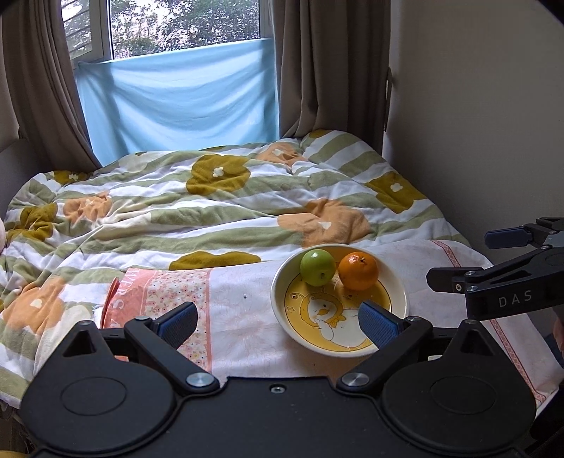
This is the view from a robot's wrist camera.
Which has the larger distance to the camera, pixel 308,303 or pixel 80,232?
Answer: pixel 80,232
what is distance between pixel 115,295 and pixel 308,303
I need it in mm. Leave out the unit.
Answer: 323
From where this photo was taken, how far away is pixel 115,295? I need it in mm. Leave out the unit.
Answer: 383
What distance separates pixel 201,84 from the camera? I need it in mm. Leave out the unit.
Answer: 1211
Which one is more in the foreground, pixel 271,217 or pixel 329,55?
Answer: pixel 271,217
